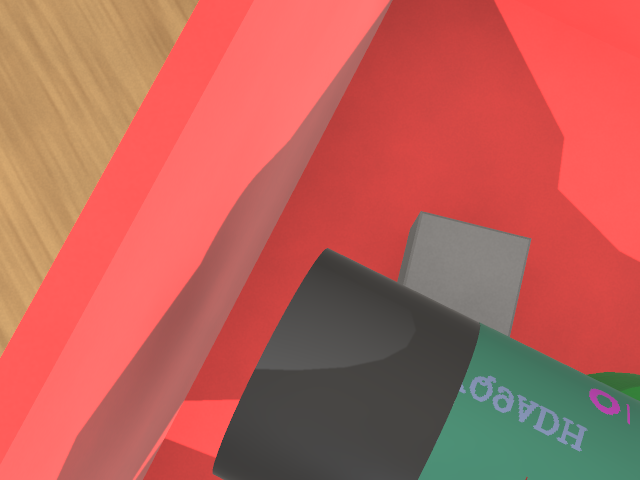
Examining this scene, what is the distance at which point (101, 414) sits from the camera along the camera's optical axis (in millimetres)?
188

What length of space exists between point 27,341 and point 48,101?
7.88 inches

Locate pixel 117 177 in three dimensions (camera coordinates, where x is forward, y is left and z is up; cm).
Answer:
(14.3, 3.2, 1.0)

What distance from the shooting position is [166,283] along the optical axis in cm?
18.7

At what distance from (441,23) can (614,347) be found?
0.13 metres

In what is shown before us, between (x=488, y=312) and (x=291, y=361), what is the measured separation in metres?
0.10

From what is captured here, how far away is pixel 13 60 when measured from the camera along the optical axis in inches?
12.73

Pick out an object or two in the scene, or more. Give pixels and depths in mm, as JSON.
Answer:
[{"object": "cube", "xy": [466, 268], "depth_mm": 274}]

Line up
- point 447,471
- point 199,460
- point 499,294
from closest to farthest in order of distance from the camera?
point 447,471, point 499,294, point 199,460

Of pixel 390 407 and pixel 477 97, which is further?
pixel 477 97

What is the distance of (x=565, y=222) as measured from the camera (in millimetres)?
311

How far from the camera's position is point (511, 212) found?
31.2 cm

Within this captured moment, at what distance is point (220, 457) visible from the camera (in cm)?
19.6

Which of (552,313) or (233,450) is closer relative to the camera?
(233,450)

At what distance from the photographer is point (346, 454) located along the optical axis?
0.609 feet

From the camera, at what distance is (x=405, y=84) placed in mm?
319

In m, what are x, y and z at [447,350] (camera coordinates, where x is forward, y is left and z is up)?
(0.193, -0.027, -0.024)

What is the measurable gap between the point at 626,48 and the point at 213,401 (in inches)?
7.45
